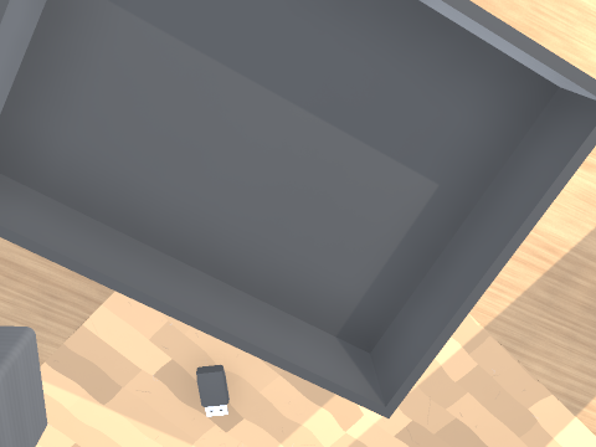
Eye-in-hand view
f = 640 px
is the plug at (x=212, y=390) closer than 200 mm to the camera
no
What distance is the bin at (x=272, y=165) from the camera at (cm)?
About 35.7 cm.
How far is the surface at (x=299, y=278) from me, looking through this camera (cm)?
Depth: 38.4 cm.
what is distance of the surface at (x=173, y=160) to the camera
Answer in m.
It's 0.353 m away.
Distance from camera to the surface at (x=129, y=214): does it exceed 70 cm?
no
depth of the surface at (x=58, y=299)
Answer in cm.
Roughly 38.4 cm.
